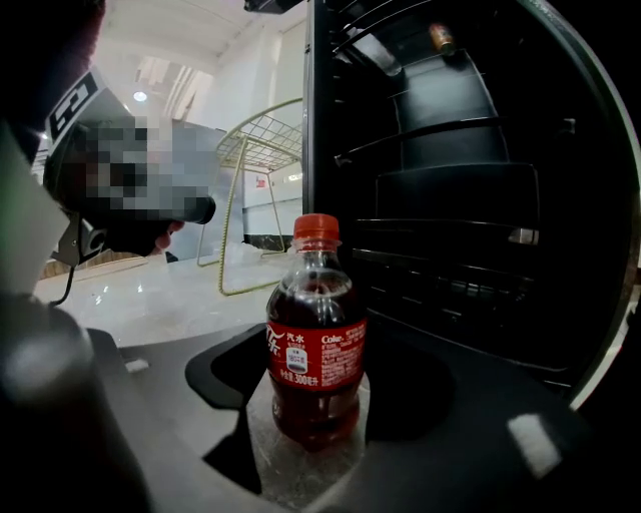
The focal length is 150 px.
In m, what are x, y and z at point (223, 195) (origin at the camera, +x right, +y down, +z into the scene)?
(-0.602, -0.354, 0.854)

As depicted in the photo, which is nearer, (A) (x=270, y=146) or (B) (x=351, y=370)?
(B) (x=351, y=370)

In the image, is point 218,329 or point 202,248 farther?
point 202,248

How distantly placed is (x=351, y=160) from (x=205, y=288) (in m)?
0.454

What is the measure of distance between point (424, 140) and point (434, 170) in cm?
20.9

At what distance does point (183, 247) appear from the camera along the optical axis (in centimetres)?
70.7

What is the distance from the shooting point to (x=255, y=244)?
40.44 inches

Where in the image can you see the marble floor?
(169, 290)

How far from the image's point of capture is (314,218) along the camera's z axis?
82mm

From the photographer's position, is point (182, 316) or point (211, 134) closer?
point (182, 316)

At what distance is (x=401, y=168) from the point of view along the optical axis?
14.51 inches

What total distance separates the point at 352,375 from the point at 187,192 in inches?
5.86

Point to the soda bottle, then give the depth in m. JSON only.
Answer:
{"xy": [315, 341], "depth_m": 0.062}

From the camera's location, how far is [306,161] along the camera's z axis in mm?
214

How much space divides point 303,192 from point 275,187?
71.6 cm

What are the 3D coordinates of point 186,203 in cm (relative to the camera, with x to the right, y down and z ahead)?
(-8.7, -3.1, 8.0)

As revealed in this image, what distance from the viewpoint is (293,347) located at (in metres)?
0.063

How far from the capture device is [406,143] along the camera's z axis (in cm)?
35.0

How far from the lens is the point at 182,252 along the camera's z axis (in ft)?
2.308
